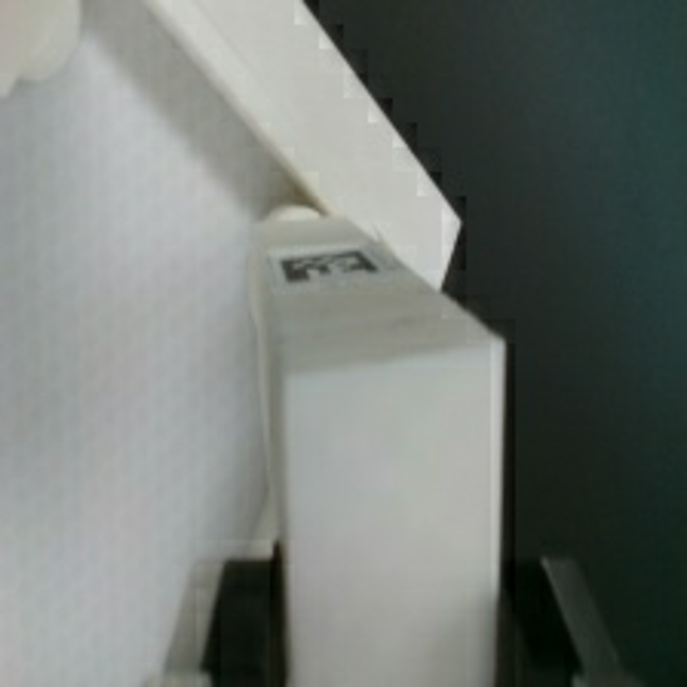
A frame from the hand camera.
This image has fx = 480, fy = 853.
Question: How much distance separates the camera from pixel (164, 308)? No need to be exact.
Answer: 18 cm.

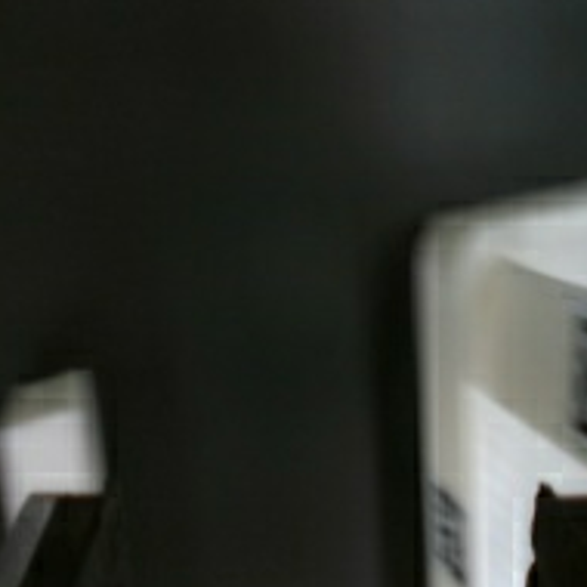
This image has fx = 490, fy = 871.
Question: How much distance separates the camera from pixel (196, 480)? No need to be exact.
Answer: 20 cm.

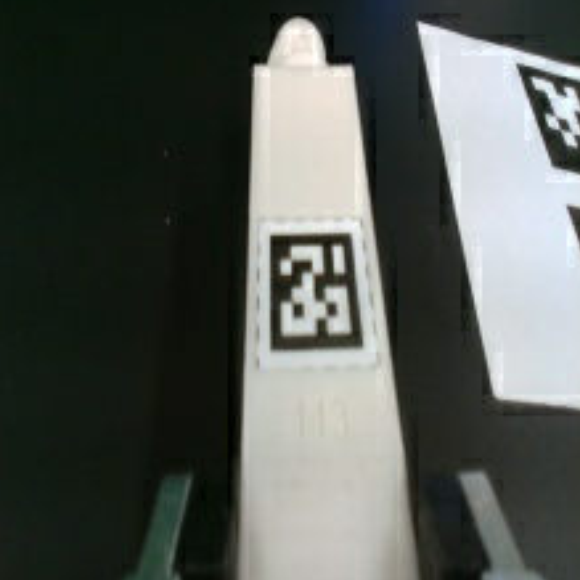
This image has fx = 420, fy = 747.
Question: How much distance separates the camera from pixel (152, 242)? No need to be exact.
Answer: 13 cm.

